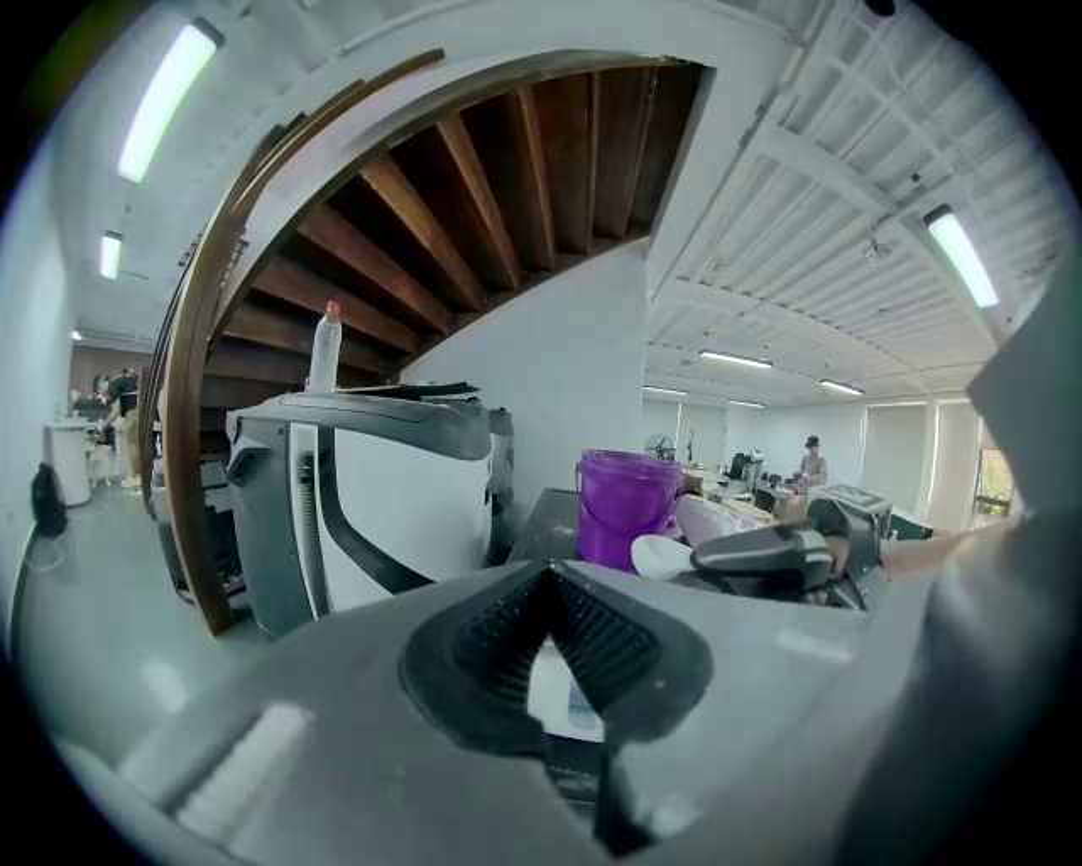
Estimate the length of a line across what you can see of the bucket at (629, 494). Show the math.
Real size ≈ 13.6 cm
Opposite edges: (579, 501), (669, 520)
Size in pixels = √((669 − 579)² + (520 − 501)²) = 92 px
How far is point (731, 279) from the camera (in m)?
1.816
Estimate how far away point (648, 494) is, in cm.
32.6
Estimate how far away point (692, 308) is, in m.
2.428
